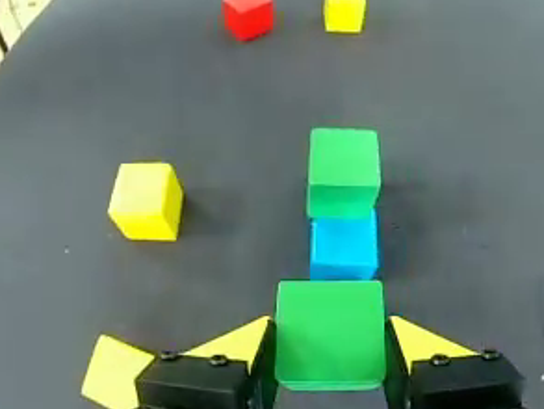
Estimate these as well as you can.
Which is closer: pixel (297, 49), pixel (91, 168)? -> pixel (91, 168)
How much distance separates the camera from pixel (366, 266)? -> approximately 0.171 meters
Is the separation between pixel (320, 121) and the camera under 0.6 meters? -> yes
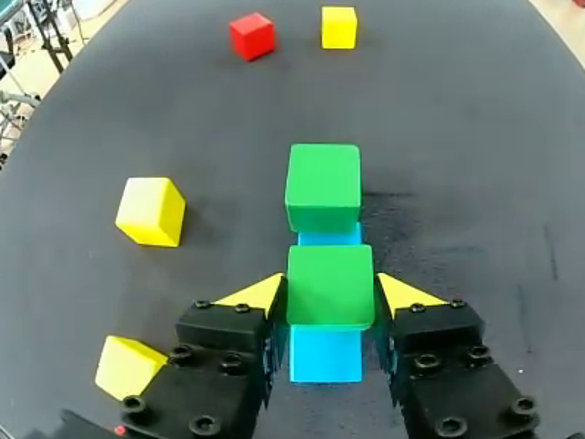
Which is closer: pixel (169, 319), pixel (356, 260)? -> pixel (356, 260)
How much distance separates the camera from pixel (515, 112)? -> approximately 0.207 meters
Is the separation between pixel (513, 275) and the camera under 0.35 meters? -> yes
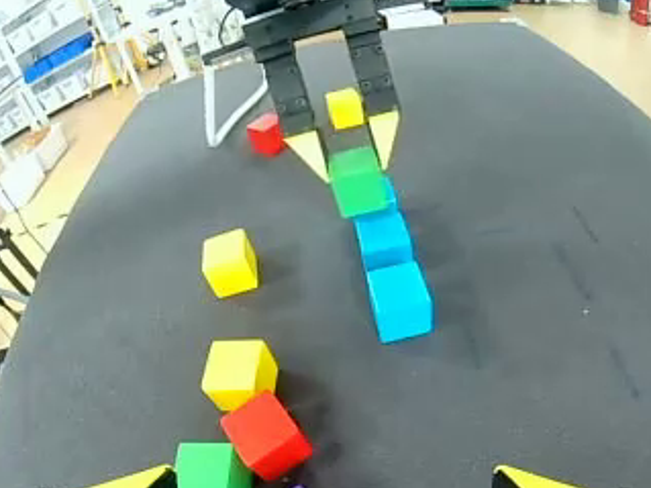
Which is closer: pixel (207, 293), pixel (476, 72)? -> pixel (207, 293)
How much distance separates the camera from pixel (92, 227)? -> approximately 0.416 meters
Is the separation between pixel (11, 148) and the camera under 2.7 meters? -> no
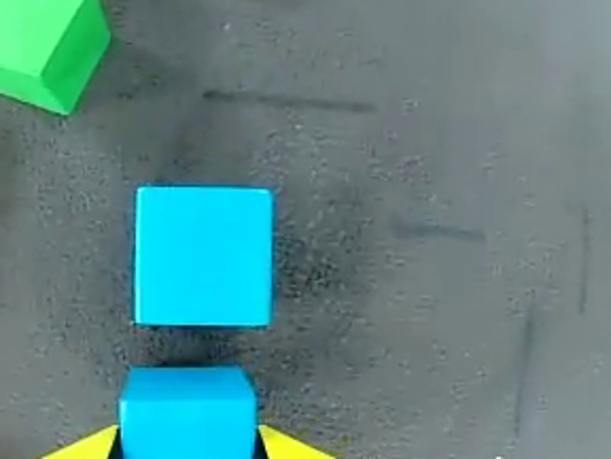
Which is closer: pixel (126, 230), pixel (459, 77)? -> pixel (126, 230)
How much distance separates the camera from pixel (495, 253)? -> approximately 0.145 meters
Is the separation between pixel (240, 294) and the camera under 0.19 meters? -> yes
